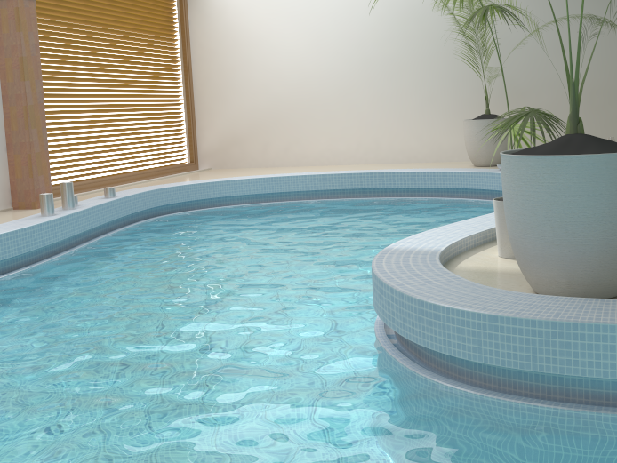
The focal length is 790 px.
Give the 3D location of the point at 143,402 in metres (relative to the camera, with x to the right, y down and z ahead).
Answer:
(-0.67, 0.69, 3.25)

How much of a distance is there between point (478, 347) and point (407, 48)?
9.36 m

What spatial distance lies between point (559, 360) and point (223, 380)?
1.41 metres

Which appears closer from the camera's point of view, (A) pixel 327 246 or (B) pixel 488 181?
(A) pixel 327 246

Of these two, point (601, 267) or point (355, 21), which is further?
point (355, 21)

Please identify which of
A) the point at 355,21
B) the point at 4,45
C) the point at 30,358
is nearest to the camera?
the point at 30,358

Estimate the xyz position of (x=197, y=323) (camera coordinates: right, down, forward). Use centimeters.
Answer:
(-61, 51, 442)

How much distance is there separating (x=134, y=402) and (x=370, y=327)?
136 centimetres

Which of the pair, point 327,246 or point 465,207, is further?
point 465,207

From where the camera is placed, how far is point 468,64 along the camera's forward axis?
1156cm

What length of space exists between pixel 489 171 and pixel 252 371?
603cm

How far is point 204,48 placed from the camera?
42.0 ft

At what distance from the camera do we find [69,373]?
3.67 metres

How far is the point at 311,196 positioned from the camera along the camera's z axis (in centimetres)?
1012

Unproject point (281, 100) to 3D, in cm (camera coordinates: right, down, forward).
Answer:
(-43, -209, 1255)

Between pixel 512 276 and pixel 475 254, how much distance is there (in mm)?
633

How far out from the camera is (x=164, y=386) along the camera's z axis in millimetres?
3426

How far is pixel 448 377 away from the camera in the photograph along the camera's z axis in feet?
10.9

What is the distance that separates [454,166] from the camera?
10961 millimetres

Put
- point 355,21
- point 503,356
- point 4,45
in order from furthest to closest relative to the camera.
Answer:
point 355,21
point 4,45
point 503,356

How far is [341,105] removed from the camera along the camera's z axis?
40.2 feet

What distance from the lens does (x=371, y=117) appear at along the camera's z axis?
1215 cm

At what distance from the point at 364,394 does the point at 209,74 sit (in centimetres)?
1036
